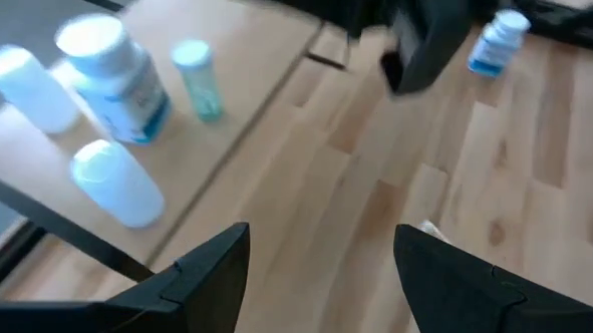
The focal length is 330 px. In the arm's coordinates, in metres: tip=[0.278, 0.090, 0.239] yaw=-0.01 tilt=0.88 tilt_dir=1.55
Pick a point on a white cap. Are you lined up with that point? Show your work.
White cap: pixel (92, 39)
Going straight down, the gripper lands at: (308, 329)
Offset right in the image ≈ -0.134 m
Offset up in the image ≈ 0.136 m
Image right, in the arm's axes = (cos(yaw), sin(yaw)) = (cos(-0.01), sin(-0.01)) = (1.000, -0.010)
Image up, in the arm's axes = (-sin(yaw), cos(yaw)) = (0.010, 1.000)
Move = offset right × image right + offset up × image up = -0.134 × (1.000, -0.010) + 0.136 × (0.010, 1.000) = (-0.133, 0.137) m
Target = tip + move = (0.278, 0.090) + (-0.133, 0.137) = (0.145, 0.227) m
Length of the move = √((-0.133)² + 0.137²) = 0.191 m
Lined up (within 0.02 m)? 0.191 ≥ 0.02, so no
